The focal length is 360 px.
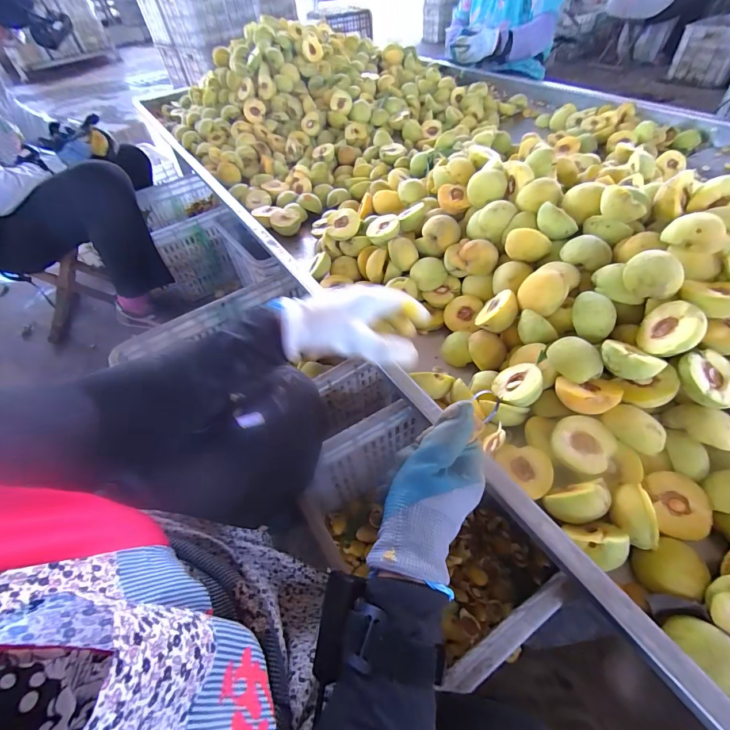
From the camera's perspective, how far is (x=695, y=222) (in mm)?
404

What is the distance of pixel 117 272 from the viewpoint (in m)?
1.034

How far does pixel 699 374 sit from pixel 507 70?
5.336 feet

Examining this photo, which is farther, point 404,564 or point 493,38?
point 493,38

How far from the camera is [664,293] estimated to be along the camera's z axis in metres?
0.397

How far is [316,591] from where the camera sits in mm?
425

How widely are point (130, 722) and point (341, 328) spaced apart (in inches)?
11.20

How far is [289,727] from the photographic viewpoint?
264 millimetres

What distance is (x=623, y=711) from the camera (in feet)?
1.831

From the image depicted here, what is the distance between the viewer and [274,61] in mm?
1085

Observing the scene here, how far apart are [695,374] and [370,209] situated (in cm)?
59.4

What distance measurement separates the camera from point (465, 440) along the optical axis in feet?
0.926

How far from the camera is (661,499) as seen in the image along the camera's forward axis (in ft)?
1.168

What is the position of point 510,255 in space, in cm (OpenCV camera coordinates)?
(21.1, -15.9, 53.3)

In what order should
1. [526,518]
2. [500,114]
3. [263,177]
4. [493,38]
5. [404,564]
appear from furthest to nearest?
[493,38] → [500,114] → [263,177] → [526,518] → [404,564]

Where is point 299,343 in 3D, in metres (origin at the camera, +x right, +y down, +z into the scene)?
(-0.063, -0.020, 0.349)

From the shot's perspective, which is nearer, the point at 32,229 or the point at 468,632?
the point at 468,632

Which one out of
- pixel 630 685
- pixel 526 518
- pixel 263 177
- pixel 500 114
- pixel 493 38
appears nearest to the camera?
pixel 526 518

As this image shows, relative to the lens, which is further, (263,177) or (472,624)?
(263,177)

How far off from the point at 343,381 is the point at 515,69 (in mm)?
1546

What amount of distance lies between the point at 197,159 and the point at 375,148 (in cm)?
50.6

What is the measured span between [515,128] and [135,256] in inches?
47.98

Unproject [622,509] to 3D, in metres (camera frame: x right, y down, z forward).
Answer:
(0.241, 0.136, 0.341)
